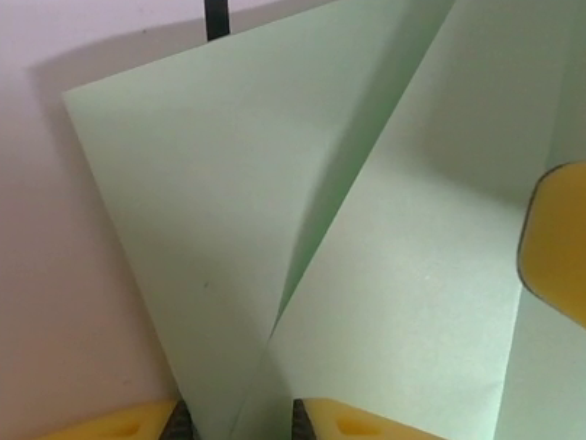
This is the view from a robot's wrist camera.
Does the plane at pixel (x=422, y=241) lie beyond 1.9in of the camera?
yep
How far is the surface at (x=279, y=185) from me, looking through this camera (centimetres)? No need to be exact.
9cm
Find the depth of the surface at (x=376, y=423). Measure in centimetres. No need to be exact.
8cm
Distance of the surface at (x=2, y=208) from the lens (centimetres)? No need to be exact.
7cm
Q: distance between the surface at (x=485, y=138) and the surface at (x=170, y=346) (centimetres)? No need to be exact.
7cm
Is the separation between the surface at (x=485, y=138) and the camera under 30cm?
yep
